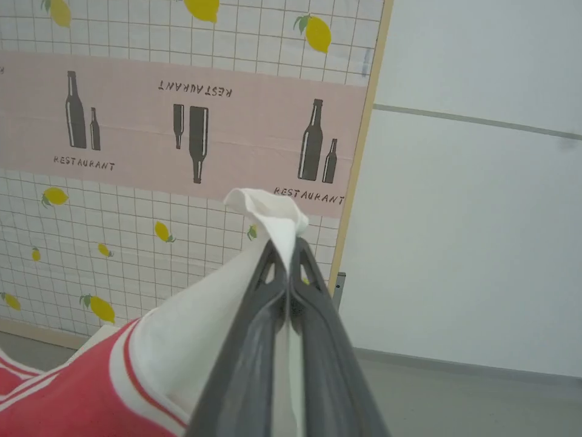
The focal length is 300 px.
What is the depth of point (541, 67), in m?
0.738
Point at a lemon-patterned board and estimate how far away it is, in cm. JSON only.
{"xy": [100, 307], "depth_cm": 92.3}
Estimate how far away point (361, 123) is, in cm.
67.6
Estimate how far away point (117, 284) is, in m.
0.885
